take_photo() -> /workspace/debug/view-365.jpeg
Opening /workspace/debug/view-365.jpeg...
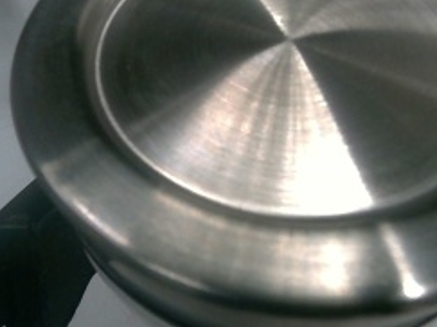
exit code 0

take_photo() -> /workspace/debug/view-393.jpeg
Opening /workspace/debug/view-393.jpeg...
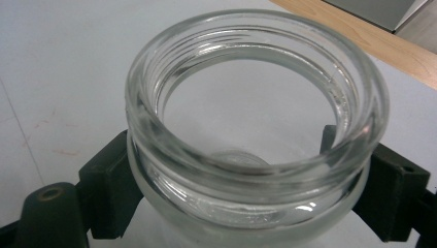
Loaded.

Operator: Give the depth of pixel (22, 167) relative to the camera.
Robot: The photo places pixel (22, 167) at a depth of 150 mm.
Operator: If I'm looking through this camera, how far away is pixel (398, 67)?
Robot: From the viewpoint of this photo, pixel (398, 67) is 243 mm away.
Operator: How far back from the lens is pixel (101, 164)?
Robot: Looking through the camera, pixel (101, 164) is about 67 mm away.
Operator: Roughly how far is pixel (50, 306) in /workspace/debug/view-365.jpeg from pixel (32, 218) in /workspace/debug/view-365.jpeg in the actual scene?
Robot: A straight line from pixel (50, 306) in /workspace/debug/view-365.jpeg to pixel (32, 218) in /workspace/debug/view-365.jpeg would be 19 mm long.
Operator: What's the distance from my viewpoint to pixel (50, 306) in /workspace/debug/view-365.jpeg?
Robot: Looking through the camera, pixel (50, 306) in /workspace/debug/view-365.jpeg is about 82 mm away.
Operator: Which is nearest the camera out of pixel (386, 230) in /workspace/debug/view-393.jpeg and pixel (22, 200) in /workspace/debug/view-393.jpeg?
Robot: Pixel (386, 230) in /workspace/debug/view-393.jpeg and pixel (22, 200) in /workspace/debug/view-393.jpeg differ in depth, and the closer of them is pixel (386, 230) in /workspace/debug/view-393.jpeg.
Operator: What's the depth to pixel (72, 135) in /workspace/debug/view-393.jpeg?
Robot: Pixel (72, 135) in /workspace/debug/view-393.jpeg appears at a camera distance of 166 mm.
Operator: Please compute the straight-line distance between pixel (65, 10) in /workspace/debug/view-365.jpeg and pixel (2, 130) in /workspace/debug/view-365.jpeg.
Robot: Going straight from pixel (65, 10) in /workspace/debug/view-365.jpeg to pixel (2, 130) in /workspace/debug/view-365.jpeg covers 174 mm.
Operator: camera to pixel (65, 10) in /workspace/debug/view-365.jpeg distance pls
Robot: The depth at pixel (65, 10) in /workspace/debug/view-365.jpeg is 89 mm.
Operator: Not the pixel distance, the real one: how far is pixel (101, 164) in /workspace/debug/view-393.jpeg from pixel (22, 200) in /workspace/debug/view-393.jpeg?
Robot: The segment joining pixel (101, 164) in /workspace/debug/view-393.jpeg and pixel (22, 200) in /workspace/debug/view-393.jpeg has a length of 116 mm.
